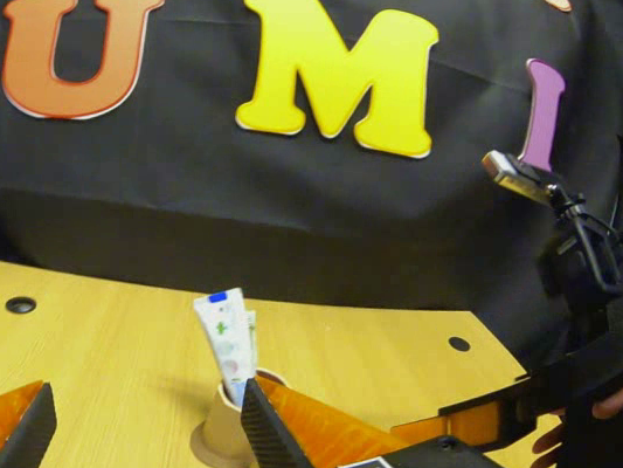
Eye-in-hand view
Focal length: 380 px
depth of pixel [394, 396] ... 515 mm
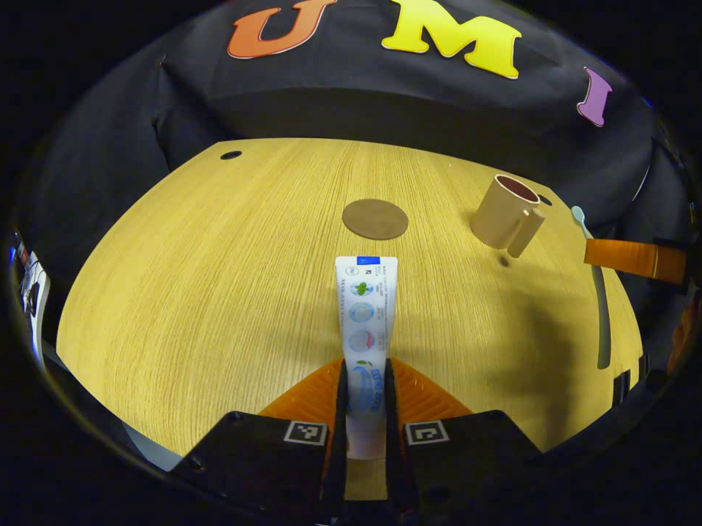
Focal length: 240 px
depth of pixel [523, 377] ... 168 mm
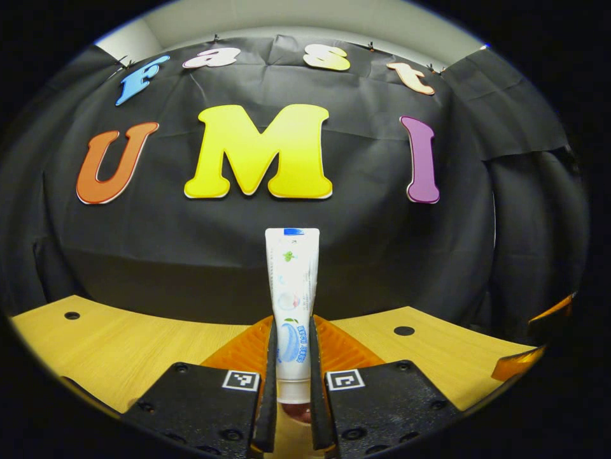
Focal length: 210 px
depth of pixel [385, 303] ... 520 mm
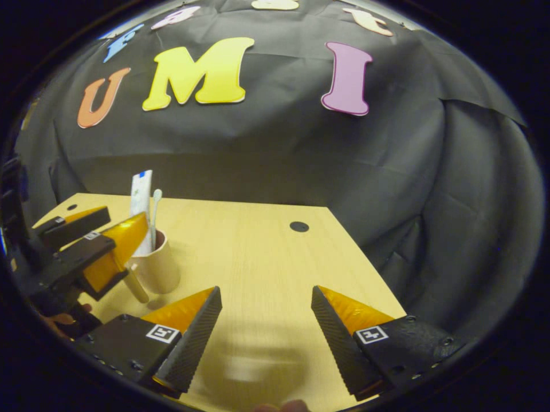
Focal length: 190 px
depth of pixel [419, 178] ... 516 mm
